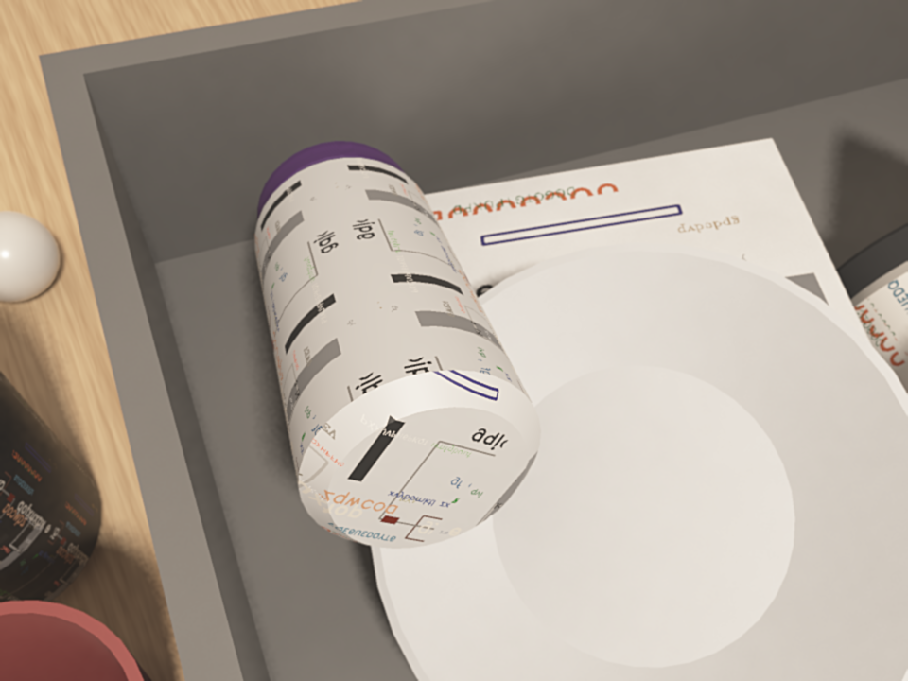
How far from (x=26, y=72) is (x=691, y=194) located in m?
0.353

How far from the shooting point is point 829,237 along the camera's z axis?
1.424 ft

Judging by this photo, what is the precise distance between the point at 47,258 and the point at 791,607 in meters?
0.320

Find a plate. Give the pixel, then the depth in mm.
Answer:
[676, 488], 261 mm

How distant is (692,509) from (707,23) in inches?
9.66

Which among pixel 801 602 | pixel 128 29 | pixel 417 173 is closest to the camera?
pixel 801 602

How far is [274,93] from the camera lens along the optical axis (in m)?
0.316

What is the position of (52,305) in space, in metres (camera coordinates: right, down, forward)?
(-0.183, -0.016, 0.364)

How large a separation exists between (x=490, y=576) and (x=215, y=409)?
0.148 metres

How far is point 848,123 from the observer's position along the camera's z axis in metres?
0.479

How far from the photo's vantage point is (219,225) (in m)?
0.372

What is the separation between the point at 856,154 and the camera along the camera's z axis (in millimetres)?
467

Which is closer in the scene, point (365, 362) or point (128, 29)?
point (365, 362)

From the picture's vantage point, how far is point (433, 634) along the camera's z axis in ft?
0.842

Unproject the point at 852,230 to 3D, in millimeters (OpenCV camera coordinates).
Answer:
(219, -61, 439)

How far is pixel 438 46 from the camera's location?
32.9cm

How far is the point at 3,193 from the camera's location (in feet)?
1.280

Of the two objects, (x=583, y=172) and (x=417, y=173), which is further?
(x=417, y=173)
